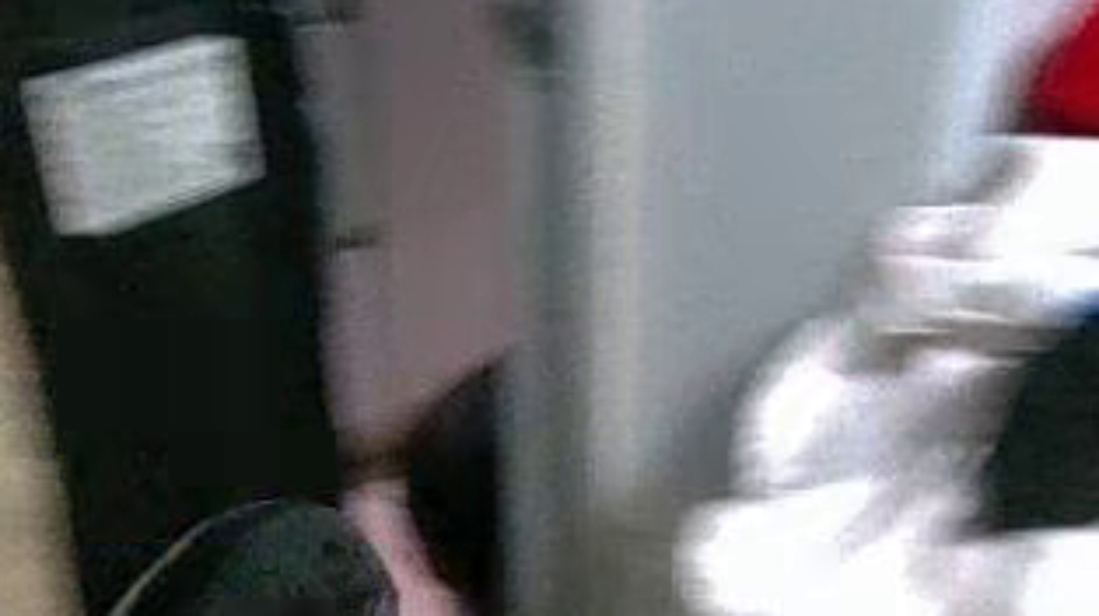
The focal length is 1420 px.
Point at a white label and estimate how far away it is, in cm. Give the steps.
Location: (148, 134)
Opposite edges: (44, 162), (255, 109)
Apparent size = sqrt((255 - 44)^2 + (162 - 109)^2) = 218 px
Real size: about 7.0 cm
Distance from the camera = focal length * real size / apparent size = 1420 * 7.0 / 218 = 45.6 cm
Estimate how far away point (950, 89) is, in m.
0.412
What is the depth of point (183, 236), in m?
0.453
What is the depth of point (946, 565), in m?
0.319
